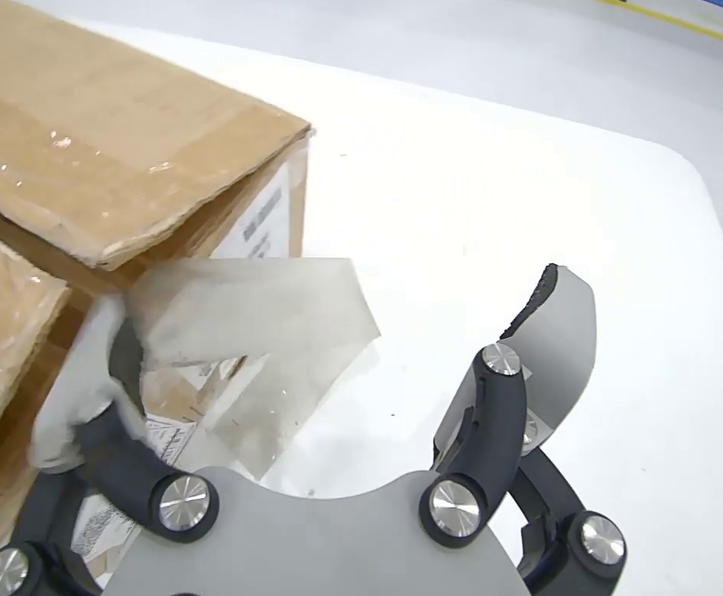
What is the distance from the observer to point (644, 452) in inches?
12.13

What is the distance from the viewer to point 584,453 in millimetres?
300

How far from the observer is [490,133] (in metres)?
0.436

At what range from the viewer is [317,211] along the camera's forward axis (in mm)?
351

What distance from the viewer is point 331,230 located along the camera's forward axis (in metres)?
0.346

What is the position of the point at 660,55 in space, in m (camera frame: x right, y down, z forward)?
(1.591, -1.272, 1.926)

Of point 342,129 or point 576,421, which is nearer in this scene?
point 576,421

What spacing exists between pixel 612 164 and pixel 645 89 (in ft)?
6.129

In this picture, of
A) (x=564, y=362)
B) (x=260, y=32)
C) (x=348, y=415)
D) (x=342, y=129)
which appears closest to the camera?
(x=564, y=362)

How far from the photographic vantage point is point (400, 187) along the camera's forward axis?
0.380 meters

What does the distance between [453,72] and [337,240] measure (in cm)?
160.2

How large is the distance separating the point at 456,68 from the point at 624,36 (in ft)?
3.798

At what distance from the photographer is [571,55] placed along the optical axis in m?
1.788

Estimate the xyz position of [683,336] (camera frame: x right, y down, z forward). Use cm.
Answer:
(29.1, 3.8, 36.0)

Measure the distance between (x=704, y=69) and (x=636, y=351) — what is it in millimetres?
2591

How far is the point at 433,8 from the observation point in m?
1.810

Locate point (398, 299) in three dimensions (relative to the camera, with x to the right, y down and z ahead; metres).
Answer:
(0.024, 0.005, 0.327)

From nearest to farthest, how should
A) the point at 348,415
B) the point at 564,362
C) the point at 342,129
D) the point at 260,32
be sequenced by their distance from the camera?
the point at 564,362 → the point at 348,415 → the point at 342,129 → the point at 260,32

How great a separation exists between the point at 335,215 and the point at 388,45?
1644 millimetres

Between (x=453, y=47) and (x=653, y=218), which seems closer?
(x=653, y=218)

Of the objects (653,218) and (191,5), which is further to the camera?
(191,5)

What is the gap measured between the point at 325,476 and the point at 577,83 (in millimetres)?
2054

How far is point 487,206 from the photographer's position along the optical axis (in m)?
0.387
